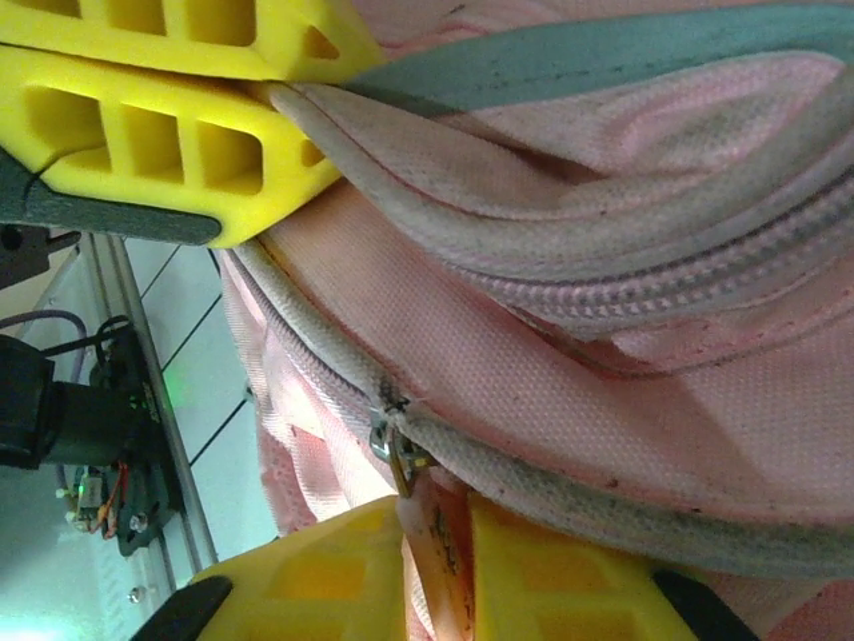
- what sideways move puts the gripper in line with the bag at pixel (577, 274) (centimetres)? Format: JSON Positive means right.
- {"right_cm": 1.8}
